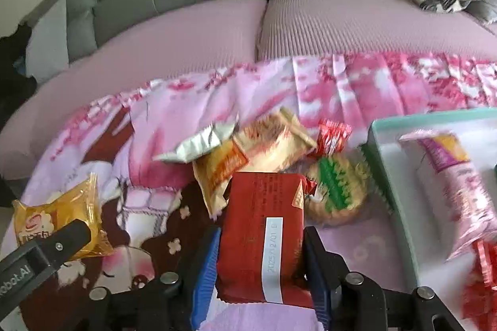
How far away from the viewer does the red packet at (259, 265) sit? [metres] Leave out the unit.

0.097

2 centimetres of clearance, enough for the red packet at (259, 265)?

no

